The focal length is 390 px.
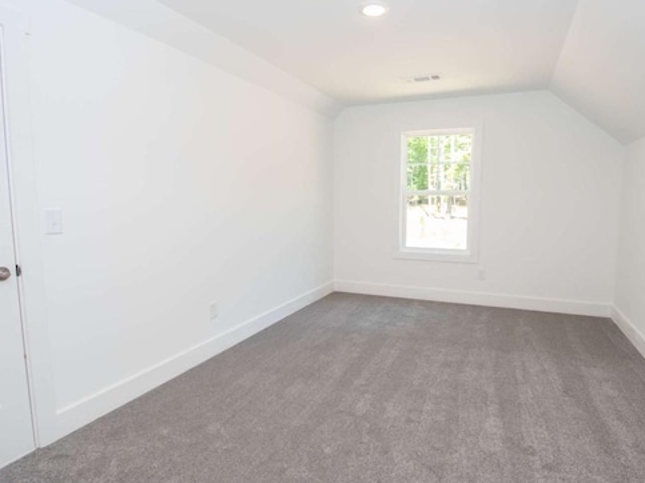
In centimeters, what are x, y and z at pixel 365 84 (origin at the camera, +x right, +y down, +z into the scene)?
(44, -158, 386)

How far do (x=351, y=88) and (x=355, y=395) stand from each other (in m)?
2.99

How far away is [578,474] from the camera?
5.66 ft

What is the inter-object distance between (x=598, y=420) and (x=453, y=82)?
121 inches

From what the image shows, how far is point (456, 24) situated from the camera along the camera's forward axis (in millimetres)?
2415

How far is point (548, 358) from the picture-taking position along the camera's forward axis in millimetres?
2954

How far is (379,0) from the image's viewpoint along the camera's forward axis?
2.16 metres

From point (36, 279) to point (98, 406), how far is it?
2.70 feet

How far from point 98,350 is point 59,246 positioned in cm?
64

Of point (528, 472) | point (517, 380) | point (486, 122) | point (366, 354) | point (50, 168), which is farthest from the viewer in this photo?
point (486, 122)

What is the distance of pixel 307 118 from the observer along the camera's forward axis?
14.4 ft

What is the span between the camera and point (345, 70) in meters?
3.41

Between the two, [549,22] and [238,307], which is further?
[238,307]

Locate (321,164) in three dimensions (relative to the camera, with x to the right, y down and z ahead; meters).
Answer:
(0.00, -0.94, 4.76)

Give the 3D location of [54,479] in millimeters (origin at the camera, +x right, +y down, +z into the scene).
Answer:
(-1183, 1061, 1922)

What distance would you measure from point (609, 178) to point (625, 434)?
2.82m

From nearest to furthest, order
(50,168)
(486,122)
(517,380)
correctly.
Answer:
(50,168) < (517,380) < (486,122)

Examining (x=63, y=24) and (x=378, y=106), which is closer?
(x=63, y=24)

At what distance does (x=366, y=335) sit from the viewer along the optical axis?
3610 mm

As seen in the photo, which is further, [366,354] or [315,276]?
[315,276]

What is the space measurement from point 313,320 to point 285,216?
3.63 ft

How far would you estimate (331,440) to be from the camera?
2.09m

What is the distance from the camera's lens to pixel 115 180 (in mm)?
2448
